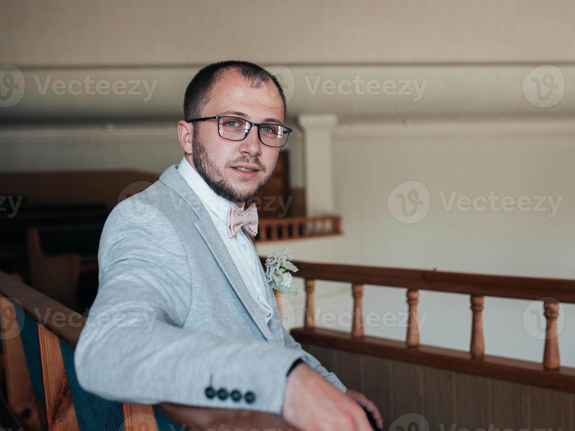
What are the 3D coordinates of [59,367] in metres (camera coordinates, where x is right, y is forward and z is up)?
(-0.55, 1.31, -0.37)

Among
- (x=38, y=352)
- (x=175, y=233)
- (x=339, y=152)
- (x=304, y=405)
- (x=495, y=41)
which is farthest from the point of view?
(x=339, y=152)

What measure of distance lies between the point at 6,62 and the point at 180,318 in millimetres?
7225

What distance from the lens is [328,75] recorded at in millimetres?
7313

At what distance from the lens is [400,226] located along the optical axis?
10.3 m

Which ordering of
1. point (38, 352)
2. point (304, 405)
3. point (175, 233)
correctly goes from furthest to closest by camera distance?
1. point (38, 352)
2. point (175, 233)
3. point (304, 405)

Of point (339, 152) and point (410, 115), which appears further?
point (339, 152)

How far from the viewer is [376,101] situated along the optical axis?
791cm

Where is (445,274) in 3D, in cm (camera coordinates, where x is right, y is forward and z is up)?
(75, 250, -28)

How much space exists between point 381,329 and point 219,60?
214 inches

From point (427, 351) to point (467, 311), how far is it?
7974mm

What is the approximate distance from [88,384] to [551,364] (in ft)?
6.62

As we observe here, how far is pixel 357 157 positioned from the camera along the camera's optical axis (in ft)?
34.3

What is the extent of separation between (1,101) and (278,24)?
4122 millimetres

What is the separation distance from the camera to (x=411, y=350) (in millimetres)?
2652

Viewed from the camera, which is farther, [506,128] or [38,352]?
[506,128]

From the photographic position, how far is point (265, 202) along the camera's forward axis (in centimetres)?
1047

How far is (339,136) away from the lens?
10445mm

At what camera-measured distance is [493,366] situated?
2295 mm

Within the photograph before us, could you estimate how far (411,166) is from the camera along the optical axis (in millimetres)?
10393

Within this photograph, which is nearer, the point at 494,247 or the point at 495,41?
the point at 495,41

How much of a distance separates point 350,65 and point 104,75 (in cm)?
329

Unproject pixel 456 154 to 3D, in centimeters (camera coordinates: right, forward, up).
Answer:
(332, 1034, 120)
